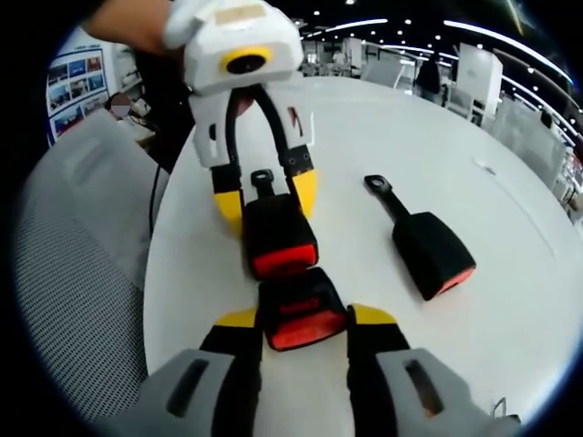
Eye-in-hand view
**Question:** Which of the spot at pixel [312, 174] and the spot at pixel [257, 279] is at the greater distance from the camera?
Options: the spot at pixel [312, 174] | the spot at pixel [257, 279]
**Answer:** the spot at pixel [312, 174]

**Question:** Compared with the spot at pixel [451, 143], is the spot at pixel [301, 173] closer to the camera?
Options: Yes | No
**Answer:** Yes

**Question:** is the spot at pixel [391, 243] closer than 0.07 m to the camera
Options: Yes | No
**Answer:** No

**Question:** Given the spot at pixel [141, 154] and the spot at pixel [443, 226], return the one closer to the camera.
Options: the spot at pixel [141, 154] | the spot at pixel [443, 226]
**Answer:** the spot at pixel [443, 226]

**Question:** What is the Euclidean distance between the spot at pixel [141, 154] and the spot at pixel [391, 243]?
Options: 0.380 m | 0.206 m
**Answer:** 0.380 m

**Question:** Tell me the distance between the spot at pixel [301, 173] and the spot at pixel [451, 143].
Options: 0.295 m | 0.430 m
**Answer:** 0.430 m

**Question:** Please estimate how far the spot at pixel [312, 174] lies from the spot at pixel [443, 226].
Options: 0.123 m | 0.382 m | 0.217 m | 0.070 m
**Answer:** 0.123 m

